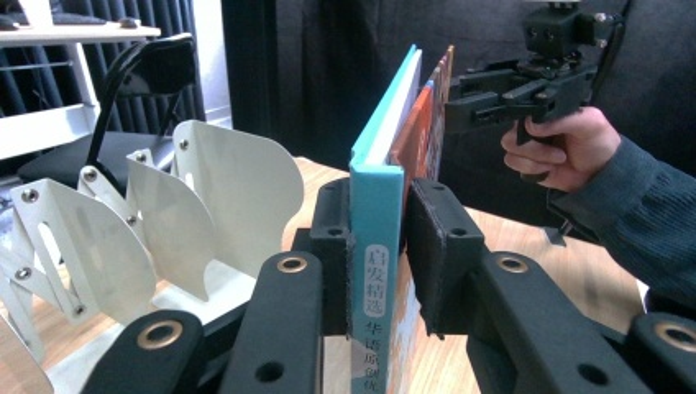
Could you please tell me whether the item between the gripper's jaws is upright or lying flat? Upright and closed
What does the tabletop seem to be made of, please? It seems to be made of light-coloured wood or a wood-look laminate.
Depth to the book at column 376, row 271, please. Answer in a sentence. The book at column 376, row 271 sits 0.080 metres from the camera.
The spot at pixel column 38, row 81 to the book at column 376, row 271, how far? Answer in a sentence. The Euclidean distance from the spot at pixel column 38, row 81 to the book at column 376, row 271 measures 2.011 metres.
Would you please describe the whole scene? A black gripper holds thin books, one with a teal spine, above a light wood-look surface. A pale rack with curved dividers stands on the left, with a black chair behind it. On the right, a person's hand holds another black device in front of a dark curtain.
